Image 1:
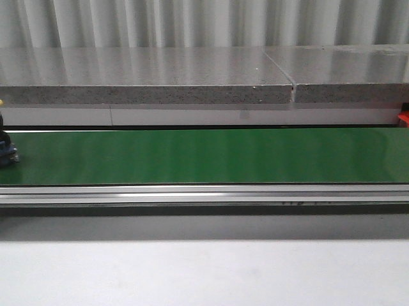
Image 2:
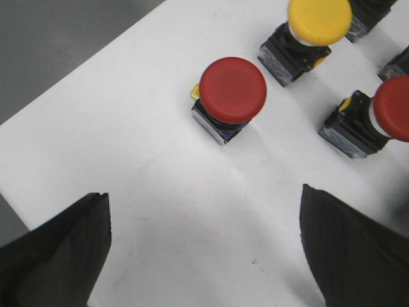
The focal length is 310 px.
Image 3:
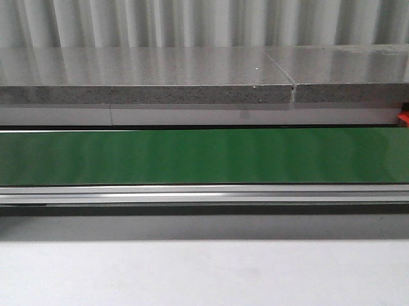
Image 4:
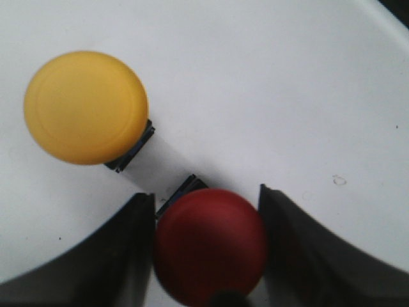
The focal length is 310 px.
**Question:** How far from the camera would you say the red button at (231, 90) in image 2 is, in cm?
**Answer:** Approximately 17.4 cm

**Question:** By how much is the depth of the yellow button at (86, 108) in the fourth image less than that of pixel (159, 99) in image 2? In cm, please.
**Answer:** 14.6 cm

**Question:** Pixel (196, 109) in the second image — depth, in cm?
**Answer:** Approximately 21.9 cm

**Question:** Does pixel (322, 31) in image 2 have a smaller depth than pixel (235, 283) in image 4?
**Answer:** No

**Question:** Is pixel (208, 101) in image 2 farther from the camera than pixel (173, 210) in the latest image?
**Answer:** Yes

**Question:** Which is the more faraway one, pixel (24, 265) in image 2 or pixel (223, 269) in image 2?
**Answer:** Pixel (223, 269) in image 2

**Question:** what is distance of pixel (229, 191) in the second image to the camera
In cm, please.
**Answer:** Approximately 23.8 cm

